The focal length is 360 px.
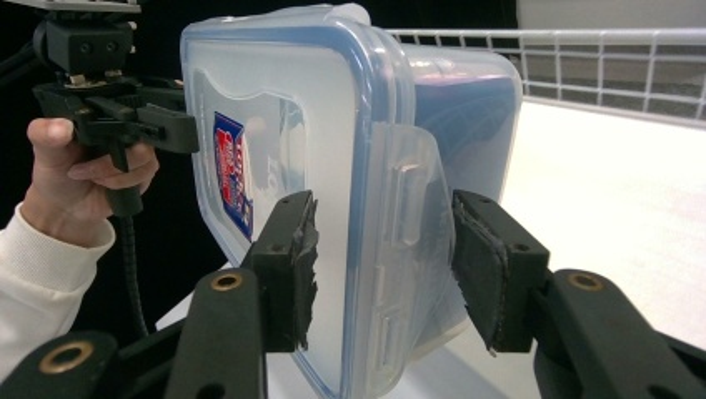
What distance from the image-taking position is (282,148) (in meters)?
0.136

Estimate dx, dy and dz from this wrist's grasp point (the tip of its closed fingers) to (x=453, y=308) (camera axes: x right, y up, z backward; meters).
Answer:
(0.028, -0.033, -0.018)

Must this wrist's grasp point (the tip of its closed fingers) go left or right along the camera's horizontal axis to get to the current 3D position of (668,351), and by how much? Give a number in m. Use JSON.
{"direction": "right", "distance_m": 0.036}

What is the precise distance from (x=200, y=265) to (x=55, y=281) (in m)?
0.950

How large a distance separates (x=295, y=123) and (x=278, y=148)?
2.5 cm

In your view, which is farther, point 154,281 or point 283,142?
point 154,281

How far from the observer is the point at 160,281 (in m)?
1.187

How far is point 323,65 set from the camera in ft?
0.298

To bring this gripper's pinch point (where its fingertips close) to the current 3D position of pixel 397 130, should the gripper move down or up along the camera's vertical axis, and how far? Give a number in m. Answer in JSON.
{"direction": "up", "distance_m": 0.022}

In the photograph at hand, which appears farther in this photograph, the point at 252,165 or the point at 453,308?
the point at 252,165

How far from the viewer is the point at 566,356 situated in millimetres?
63

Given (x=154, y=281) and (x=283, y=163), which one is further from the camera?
(x=154, y=281)

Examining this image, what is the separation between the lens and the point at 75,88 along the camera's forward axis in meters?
0.245

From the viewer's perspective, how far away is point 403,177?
0.286 feet

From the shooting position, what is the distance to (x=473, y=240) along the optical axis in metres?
0.085

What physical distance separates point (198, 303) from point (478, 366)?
0.343m

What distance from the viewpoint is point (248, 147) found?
0.176 metres

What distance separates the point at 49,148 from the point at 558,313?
0.311 metres

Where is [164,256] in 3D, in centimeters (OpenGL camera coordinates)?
(-60.4, -18.6, -115.5)

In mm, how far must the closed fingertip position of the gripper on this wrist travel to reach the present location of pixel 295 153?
36

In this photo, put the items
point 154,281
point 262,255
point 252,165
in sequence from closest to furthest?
1. point 262,255
2. point 252,165
3. point 154,281

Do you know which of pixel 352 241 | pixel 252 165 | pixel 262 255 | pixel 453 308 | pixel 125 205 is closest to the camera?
pixel 262 255

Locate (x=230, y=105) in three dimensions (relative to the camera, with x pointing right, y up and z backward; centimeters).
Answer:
(-6.3, 4.9, -18.8)

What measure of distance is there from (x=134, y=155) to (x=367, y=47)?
0.260 meters

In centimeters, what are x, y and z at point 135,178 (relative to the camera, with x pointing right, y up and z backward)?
(-17.7, 1.7, -29.4)

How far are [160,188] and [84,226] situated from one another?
31.45 inches

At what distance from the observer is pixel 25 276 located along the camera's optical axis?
32.2cm
